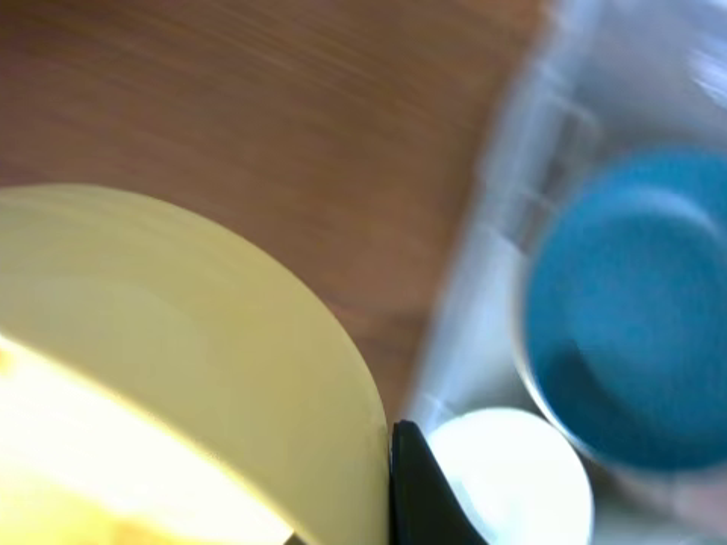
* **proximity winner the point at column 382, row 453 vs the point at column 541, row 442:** the point at column 382, row 453
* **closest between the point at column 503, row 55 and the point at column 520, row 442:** the point at column 520, row 442
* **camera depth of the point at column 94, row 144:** 34.0 centimeters
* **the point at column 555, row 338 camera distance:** 32.9 centimeters
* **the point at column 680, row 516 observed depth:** 36.8 centimeters
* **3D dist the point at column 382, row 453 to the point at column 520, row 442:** 25.2 centimeters
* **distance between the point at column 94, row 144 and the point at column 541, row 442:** 35.1 centimeters
